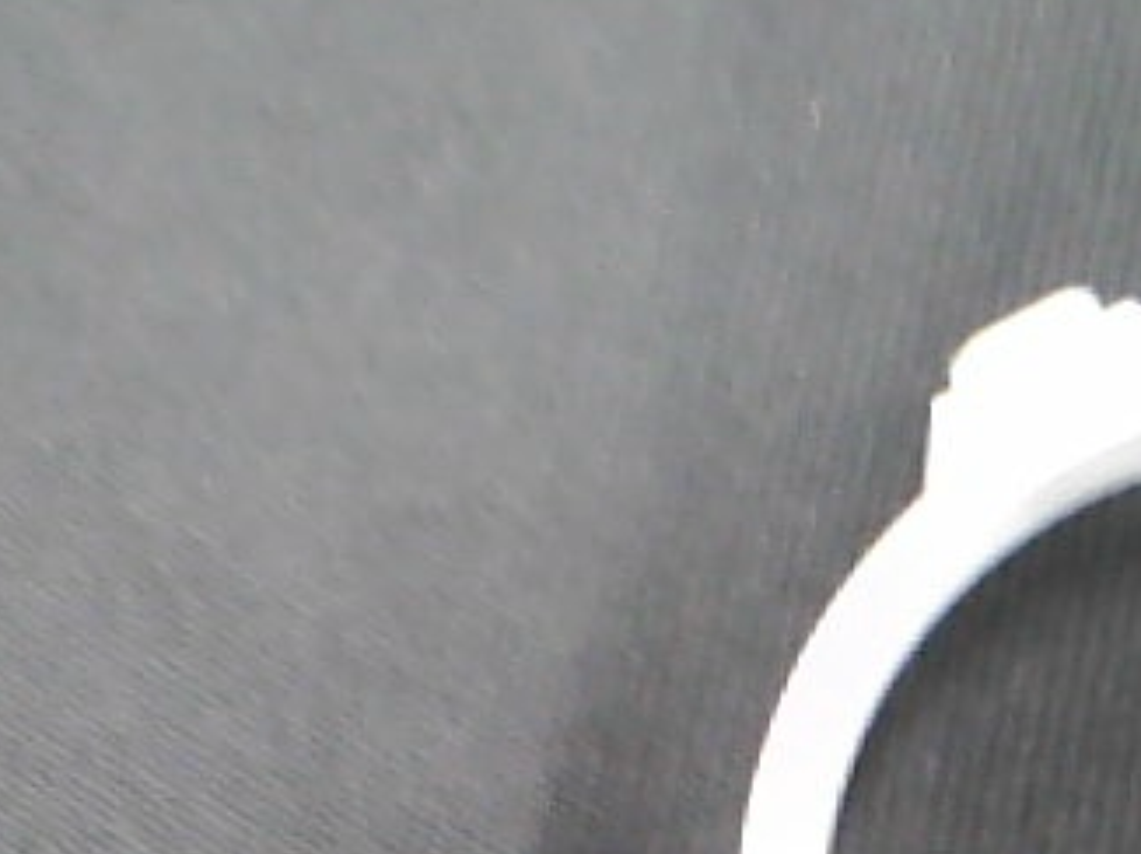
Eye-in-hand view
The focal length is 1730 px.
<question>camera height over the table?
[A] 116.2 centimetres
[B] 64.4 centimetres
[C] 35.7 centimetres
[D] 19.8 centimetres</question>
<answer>D</answer>
